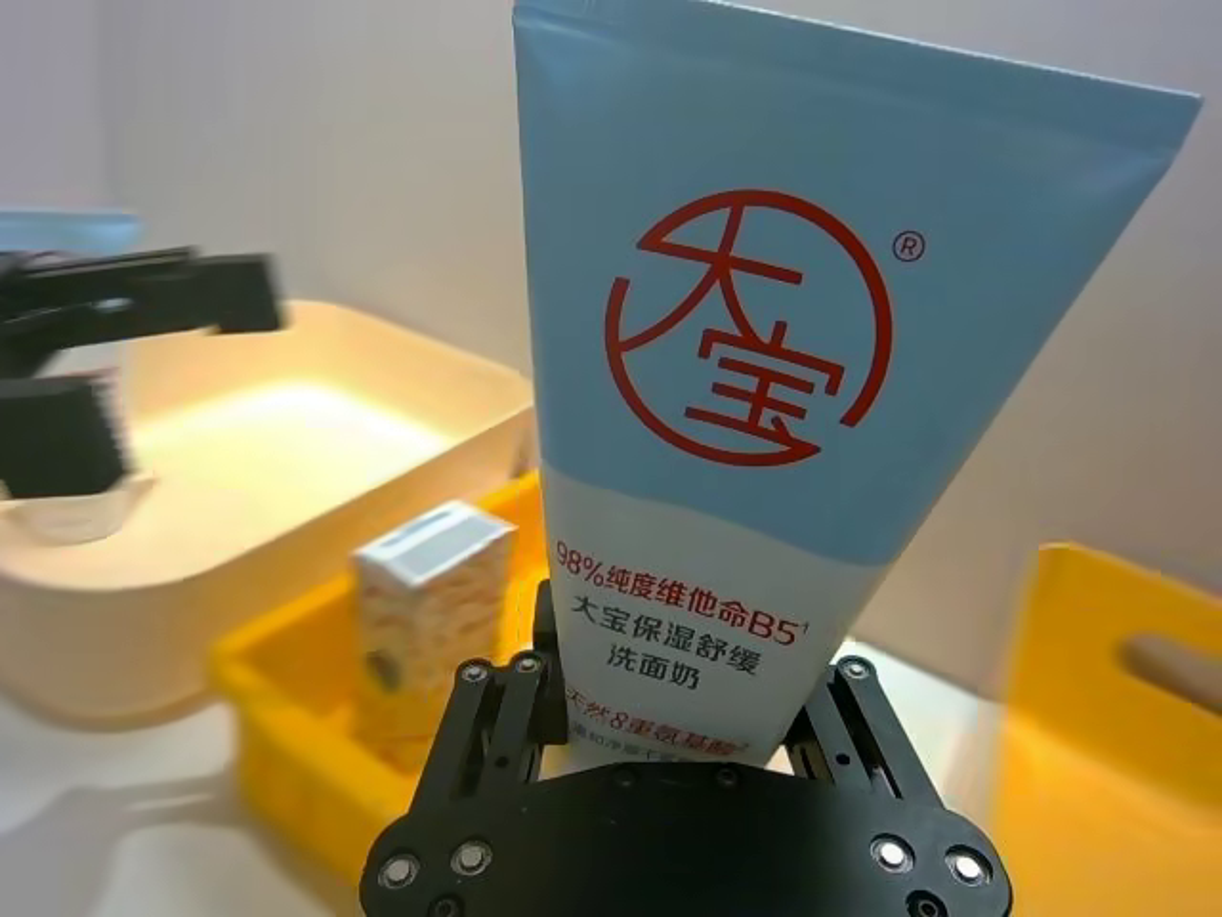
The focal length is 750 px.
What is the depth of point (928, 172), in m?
0.083
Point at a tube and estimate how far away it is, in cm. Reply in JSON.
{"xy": [812, 239], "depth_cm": 9.0}
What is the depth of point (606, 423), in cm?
11.0
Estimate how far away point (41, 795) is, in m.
0.284
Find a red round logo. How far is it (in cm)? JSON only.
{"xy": [770, 371], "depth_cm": 9.9}
